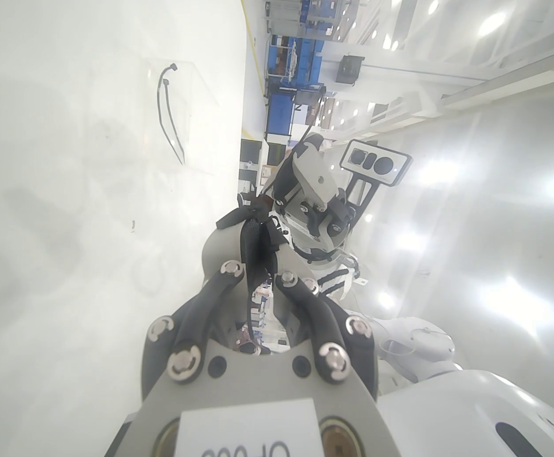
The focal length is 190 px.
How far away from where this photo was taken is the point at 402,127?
5.07 metres

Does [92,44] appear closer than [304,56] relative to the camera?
Yes

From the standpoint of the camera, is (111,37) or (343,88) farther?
(343,88)

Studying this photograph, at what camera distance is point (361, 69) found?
14.885 ft

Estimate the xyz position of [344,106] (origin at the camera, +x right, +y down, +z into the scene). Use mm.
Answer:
(2035, -3705, 6104)

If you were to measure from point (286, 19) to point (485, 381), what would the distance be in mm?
5586

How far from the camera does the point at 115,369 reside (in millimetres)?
181

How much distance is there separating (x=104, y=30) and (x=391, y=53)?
591.7 cm

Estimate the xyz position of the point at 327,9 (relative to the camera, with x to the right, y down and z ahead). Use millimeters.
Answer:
(938, -4143, 3744)

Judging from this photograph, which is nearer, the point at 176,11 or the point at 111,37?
the point at 111,37

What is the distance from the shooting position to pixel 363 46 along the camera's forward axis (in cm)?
428.9

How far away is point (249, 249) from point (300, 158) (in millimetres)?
71

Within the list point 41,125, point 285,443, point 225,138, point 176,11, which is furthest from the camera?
point 225,138

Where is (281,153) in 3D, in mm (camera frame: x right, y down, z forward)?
(58, -1201, 3120)

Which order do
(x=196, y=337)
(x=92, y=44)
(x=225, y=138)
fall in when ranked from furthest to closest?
(x=225, y=138) → (x=92, y=44) → (x=196, y=337)

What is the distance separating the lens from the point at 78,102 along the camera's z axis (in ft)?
0.39

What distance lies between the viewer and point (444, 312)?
4.23m

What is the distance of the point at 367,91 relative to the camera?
476.5 cm

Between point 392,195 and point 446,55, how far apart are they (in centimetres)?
273.5

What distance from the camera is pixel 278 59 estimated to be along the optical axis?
4.54 metres

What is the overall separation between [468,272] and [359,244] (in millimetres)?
2339

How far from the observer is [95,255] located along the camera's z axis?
14.3 centimetres

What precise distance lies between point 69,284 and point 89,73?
14.4 cm
